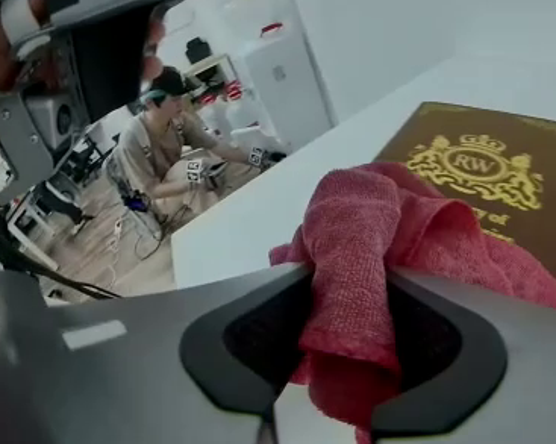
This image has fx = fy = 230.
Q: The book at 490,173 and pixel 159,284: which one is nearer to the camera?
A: The book at 490,173 is in front.
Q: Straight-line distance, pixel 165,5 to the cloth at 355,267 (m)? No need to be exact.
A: Best guess: 0.16 meters.
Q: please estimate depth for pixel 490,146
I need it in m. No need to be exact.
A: It's 0.11 meters away.
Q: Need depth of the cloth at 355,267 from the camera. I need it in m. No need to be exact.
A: Its depth is about 0.09 meters.
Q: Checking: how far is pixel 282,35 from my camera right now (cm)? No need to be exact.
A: Its depth is about 74 centimeters.
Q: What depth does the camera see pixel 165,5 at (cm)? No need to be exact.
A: It's about 9 centimeters away.
